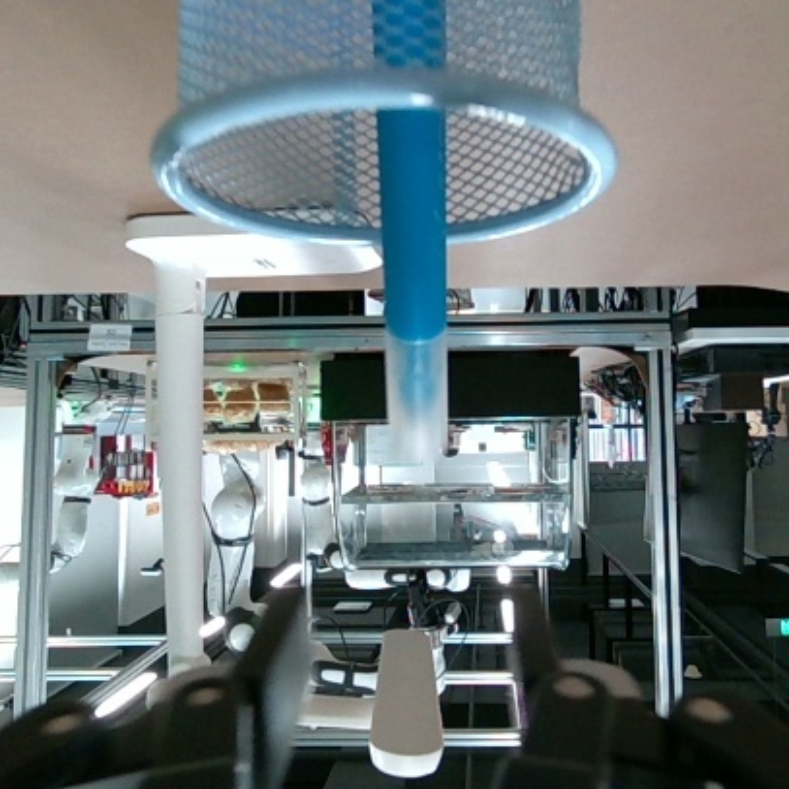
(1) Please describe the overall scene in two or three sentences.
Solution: The image appears upside down, with a mesh cup holding a blue, pen-like object on a light tabletop in the foreground and dark gripper fingers at the opposite edge. A white stand-like object with a long post is also on the table. Behind it is a cluttered, laboratory-like room with metal framing, a transparent tank and white robotic arms.
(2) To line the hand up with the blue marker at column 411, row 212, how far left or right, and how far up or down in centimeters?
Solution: 0.3 cm to the right, then 8.7 cm up
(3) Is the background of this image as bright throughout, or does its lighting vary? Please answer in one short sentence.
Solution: The lighting varies, with bright glowing areas alongside very dark ones.
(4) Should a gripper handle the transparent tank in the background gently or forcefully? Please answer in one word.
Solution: Gently
